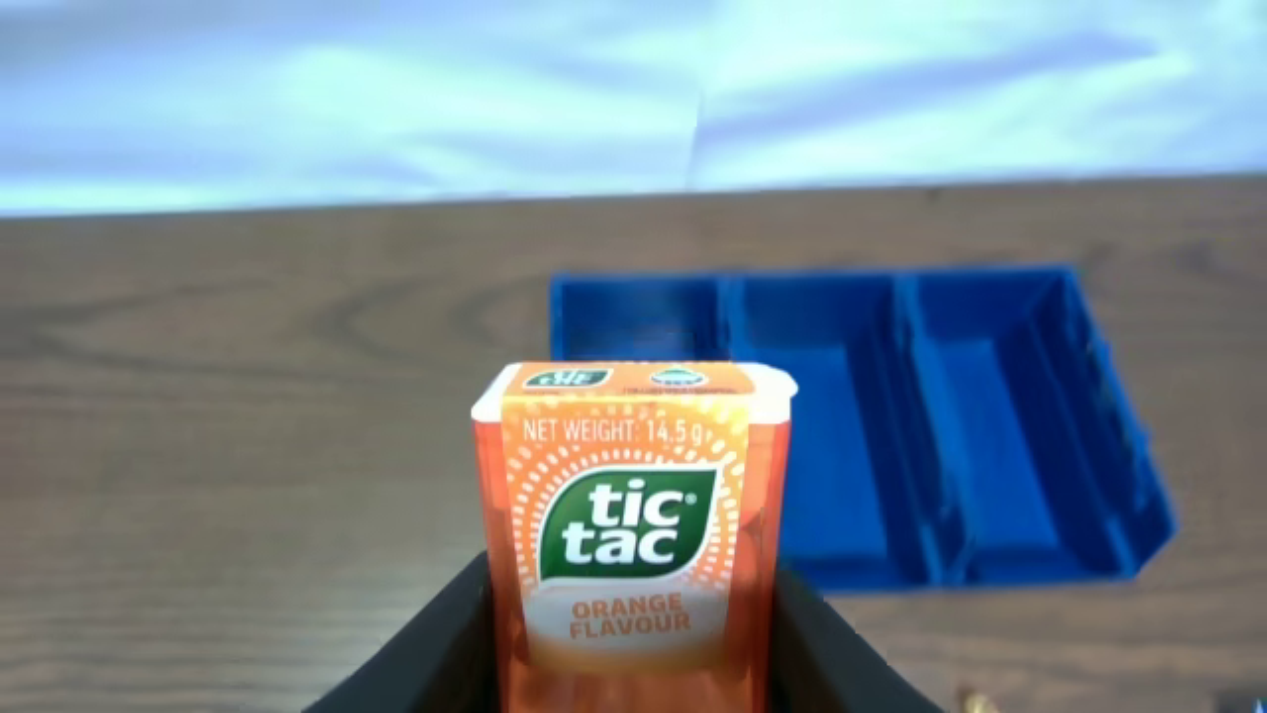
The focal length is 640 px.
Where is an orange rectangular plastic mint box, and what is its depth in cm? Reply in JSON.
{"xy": [630, 446], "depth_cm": 7.4}
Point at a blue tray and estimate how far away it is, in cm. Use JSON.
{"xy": [931, 474], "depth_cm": 32.4}
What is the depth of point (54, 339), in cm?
41.6
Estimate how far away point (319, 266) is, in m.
0.45
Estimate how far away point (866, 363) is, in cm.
39.5
